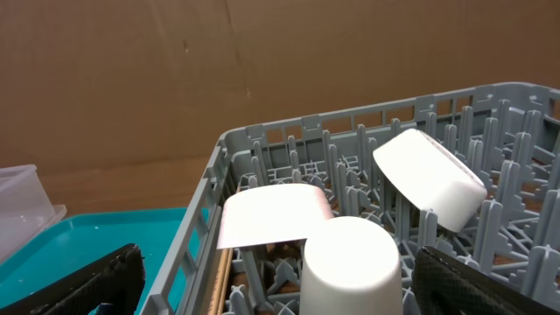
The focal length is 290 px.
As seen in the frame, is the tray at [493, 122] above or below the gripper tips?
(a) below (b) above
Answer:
(b)
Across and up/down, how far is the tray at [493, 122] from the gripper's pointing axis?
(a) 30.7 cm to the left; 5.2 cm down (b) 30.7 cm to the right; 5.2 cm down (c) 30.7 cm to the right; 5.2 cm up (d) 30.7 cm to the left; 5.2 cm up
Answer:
(b)
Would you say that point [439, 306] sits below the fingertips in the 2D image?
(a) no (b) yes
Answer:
(b)
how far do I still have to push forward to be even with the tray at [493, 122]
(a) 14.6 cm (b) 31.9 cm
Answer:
(b)
